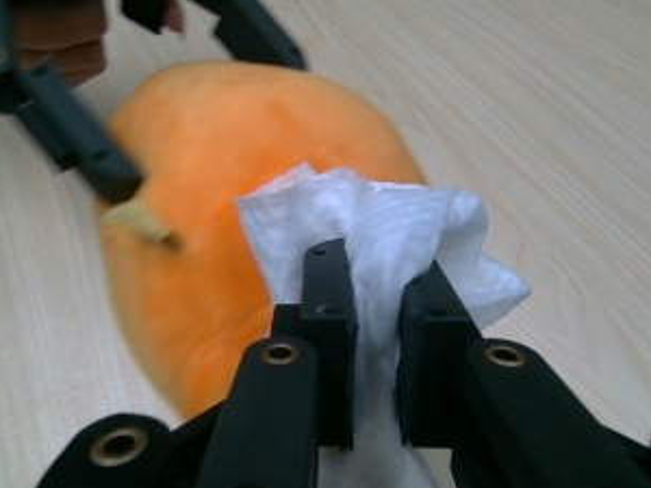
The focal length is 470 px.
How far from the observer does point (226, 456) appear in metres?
0.050

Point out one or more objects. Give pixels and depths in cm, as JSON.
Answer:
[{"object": "limp white tissue", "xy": [389, 237], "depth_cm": 8.9}]

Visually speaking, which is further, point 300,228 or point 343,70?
point 343,70

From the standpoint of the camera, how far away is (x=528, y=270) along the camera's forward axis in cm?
23.3

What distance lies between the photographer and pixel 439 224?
0.090 metres

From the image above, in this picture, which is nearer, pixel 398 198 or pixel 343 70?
pixel 398 198

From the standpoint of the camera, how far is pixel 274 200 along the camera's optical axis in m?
0.098

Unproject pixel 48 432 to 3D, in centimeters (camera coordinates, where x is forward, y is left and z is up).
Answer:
(18.2, 10.8, -7.4)

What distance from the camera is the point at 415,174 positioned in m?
0.136

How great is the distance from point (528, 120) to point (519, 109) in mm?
10

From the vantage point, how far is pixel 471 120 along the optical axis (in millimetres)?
294

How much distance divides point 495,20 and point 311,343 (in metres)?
0.368

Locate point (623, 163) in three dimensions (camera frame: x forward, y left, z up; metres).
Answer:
(0.277, -0.174, 0.047)

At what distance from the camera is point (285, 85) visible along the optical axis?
0.122 m

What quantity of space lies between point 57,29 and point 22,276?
117 mm

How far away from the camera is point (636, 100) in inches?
12.22

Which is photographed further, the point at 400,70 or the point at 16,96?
the point at 400,70

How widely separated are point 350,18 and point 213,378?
327mm
